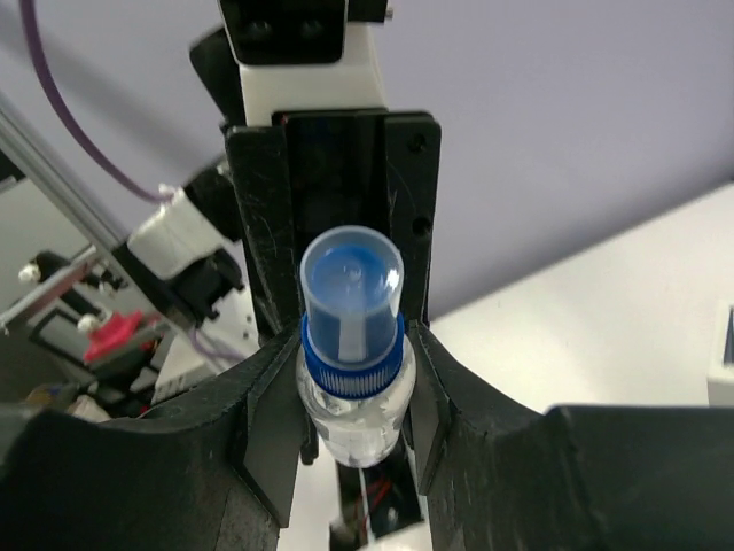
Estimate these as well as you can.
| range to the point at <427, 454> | 0.092m. |
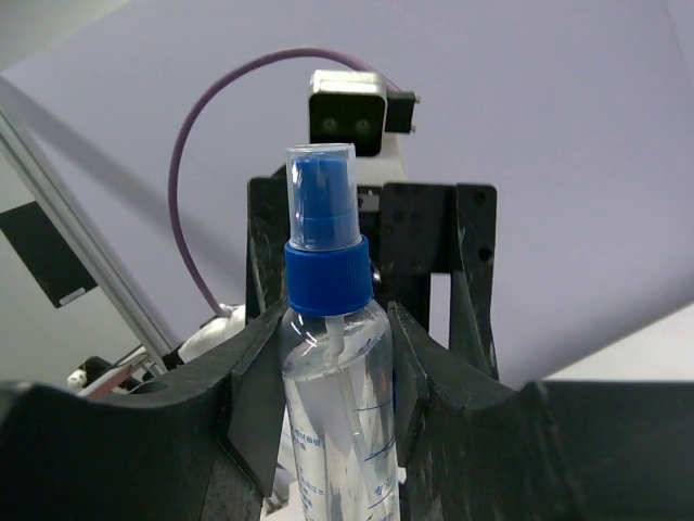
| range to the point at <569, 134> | 0.739m. |
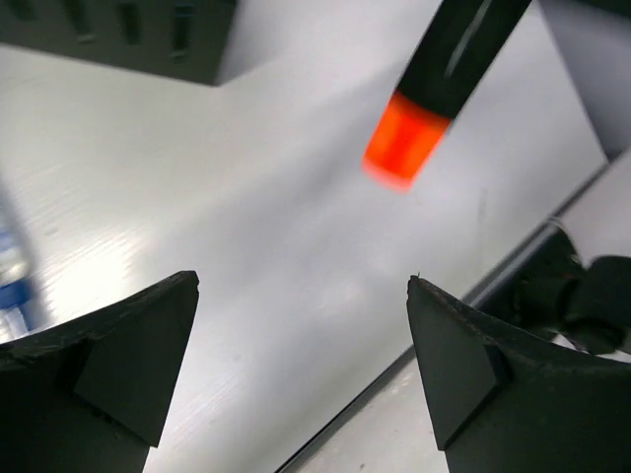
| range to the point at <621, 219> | 0.528m. |
